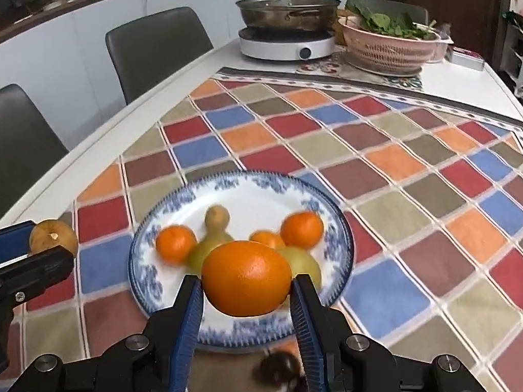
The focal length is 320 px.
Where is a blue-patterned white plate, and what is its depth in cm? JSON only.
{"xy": [257, 199], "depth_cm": 35.2}
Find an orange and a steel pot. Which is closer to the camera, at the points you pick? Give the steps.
Orange: pixel (245, 279), depth ≈ 10.7 cm
Steel pot: pixel (271, 12), depth ≈ 62.4 cm
Compare the depths: 10.7 < 62.4
Closer to the camera: orange
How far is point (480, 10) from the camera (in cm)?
140.9
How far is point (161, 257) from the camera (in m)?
0.282
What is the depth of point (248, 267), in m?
0.109
